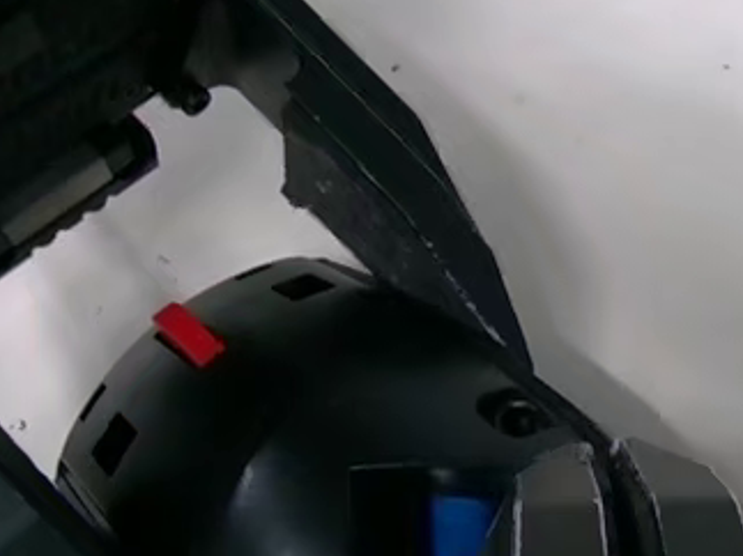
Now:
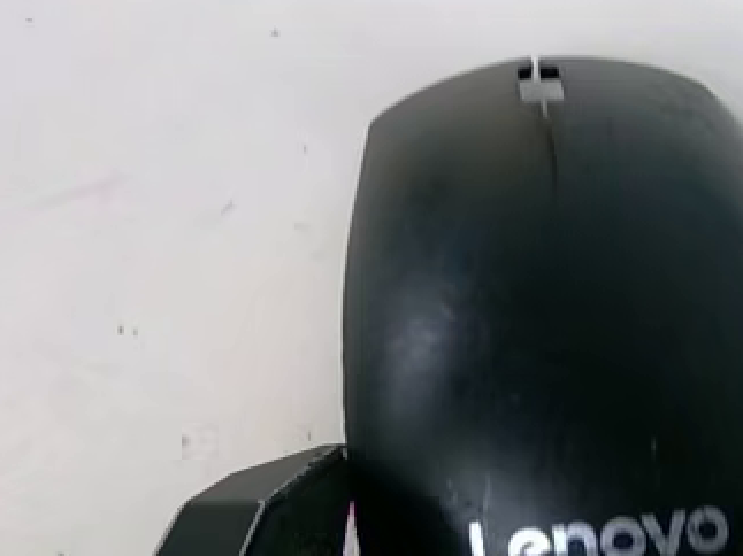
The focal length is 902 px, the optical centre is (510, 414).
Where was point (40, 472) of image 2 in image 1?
out of view
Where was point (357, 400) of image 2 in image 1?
out of view
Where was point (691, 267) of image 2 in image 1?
out of view
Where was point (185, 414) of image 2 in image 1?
out of view
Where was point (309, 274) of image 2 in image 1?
out of view
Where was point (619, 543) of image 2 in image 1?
out of view
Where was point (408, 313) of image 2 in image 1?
out of view
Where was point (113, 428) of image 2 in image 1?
out of view
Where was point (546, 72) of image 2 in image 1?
out of view
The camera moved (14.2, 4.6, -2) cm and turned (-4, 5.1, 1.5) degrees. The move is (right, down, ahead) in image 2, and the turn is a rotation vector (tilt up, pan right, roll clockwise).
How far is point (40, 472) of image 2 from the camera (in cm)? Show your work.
In image 1: out of view, so can't triangulate
Estimated depth ≈ 11.9 cm
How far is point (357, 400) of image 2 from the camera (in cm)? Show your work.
In image 1: out of view, so can't triangulate
Estimated depth ≈ 10.5 cm
